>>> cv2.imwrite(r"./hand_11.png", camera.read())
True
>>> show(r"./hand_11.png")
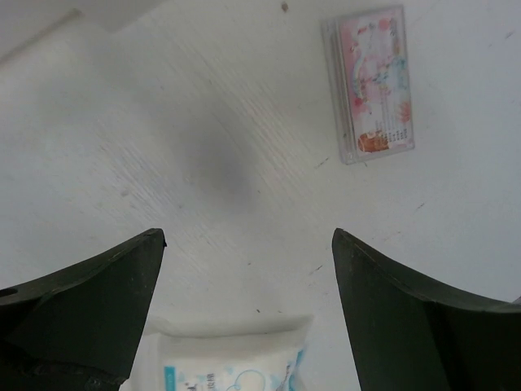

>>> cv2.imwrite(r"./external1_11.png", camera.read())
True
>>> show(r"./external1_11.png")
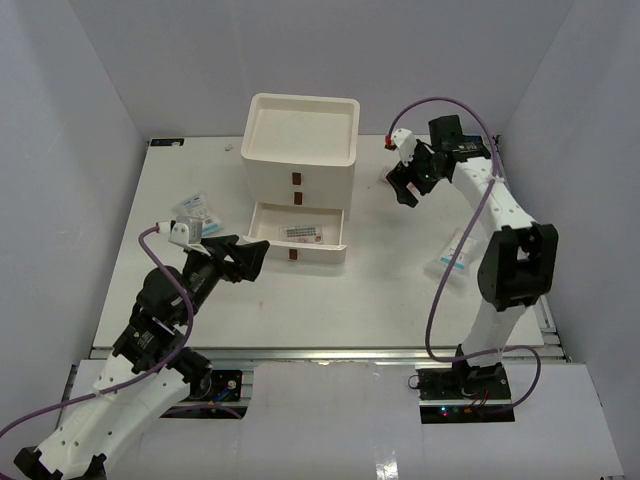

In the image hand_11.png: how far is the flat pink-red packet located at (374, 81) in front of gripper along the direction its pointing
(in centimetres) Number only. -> 15.9
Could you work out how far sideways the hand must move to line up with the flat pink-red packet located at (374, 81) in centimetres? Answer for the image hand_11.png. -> right 9.9
